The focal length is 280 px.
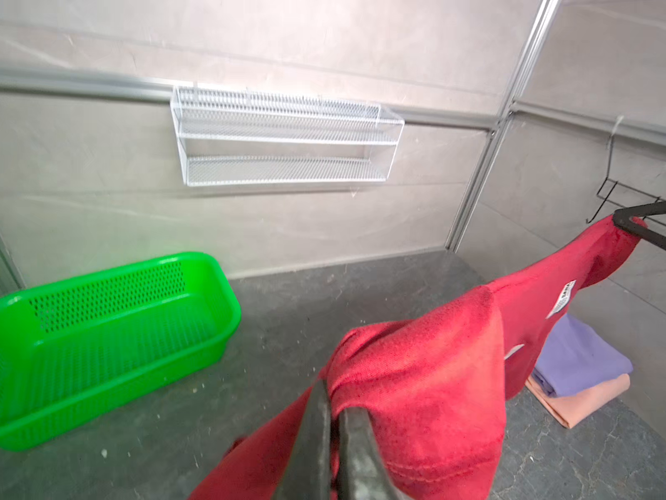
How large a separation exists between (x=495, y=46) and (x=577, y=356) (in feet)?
2.329

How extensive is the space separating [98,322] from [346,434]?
0.697 meters

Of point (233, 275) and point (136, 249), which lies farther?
point (233, 275)

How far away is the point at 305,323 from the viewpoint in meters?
0.656

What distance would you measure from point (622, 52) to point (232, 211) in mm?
915

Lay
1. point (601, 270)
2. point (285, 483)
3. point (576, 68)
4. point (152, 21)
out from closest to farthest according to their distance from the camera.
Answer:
point (285, 483) < point (601, 270) < point (152, 21) < point (576, 68)

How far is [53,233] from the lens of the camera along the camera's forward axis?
0.563 meters

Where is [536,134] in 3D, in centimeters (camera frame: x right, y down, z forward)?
(55.6, -29.4, 74.2)

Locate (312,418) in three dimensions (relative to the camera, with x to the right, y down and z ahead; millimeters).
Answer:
(-5, 43, 78)

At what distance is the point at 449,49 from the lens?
2.132ft

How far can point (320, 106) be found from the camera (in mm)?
596

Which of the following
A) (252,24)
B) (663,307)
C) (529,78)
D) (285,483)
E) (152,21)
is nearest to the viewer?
(285,483)

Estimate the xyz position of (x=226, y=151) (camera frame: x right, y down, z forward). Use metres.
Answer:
(-0.227, -0.197, 0.592)

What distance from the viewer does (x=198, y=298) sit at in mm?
656

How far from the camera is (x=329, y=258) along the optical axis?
2.844 ft

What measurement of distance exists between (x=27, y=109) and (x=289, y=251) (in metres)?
0.552

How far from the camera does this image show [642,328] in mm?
608

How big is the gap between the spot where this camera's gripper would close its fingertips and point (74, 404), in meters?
0.476

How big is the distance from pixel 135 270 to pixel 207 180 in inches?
9.87

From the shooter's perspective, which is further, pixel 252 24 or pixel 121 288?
pixel 121 288

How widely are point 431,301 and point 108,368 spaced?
72.8cm

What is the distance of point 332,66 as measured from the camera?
0.580 m

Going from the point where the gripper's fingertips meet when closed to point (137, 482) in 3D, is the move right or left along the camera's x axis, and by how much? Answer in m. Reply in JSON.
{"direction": "left", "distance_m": 0.270}

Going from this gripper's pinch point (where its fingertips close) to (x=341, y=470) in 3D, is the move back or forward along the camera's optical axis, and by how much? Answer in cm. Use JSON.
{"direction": "back", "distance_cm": 3.2}

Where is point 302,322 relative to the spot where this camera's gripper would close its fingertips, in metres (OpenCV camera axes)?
(-0.070, 0.108, 0.562)

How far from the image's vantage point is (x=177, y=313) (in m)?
0.623

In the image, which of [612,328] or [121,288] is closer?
[121,288]
